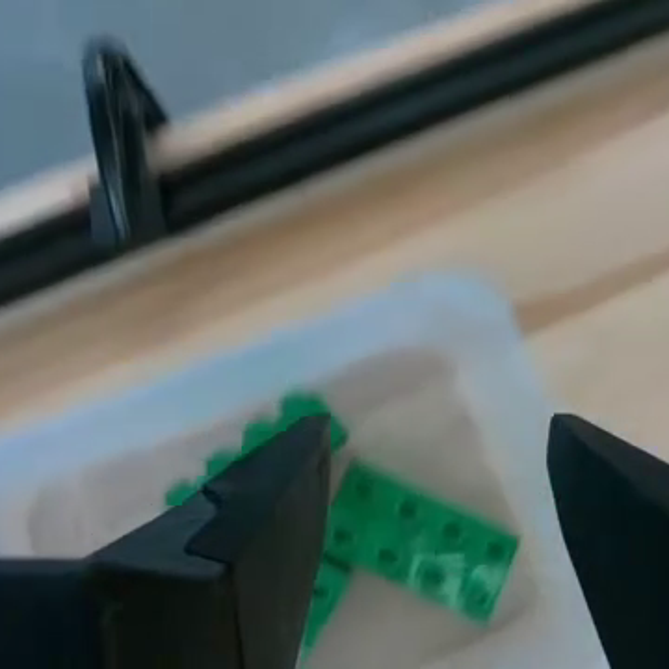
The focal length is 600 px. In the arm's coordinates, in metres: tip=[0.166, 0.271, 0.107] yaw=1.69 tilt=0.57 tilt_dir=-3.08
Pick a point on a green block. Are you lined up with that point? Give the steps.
Green block: pixel (420, 541)
Where the gripper would land: (411, 460)
Offset right in the image ~ 0.002 m
Offset up in the image ~ -0.027 m
Image right, in the arm's axes = (cos(yaw), sin(yaw)) = (cos(1.69), sin(1.69)) = (-0.119, 0.993)
Image up, in the arm's axes = (-sin(yaw), cos(yaw)) = (-0.993, -0.119)
Move = offset right * image right + offset up * image up = 0.002 * (-0.119, 0.993) + (-0.027) * (-0.993, -0.119) = (0.027, 0.005) m
Target = tip + move = (0.166, 0.271) + (0.027, 0.005) = (0.193, 0.276) m
Length of the move = sqrt(0.027**2 + 0.005**2) = 0.027 m
Lined up (within 0.02 m)? 0.027 >= 0.02, so no
